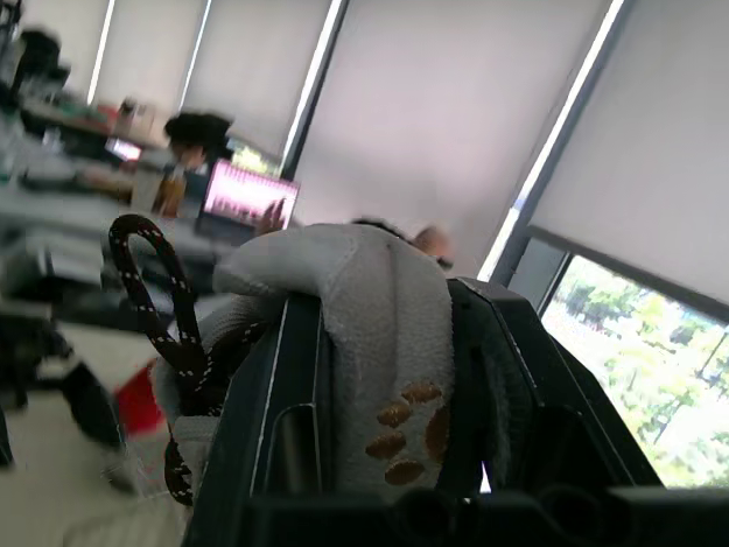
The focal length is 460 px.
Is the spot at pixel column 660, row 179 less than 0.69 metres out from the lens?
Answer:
no
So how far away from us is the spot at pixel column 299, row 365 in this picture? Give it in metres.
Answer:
~0.064 metres
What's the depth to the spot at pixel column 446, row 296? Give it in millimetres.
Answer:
~82 millimetres
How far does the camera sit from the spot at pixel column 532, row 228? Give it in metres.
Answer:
~1.181 metres
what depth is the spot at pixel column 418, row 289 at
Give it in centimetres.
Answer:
~8.1 centimetres
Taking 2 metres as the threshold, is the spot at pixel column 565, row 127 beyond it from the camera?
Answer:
no
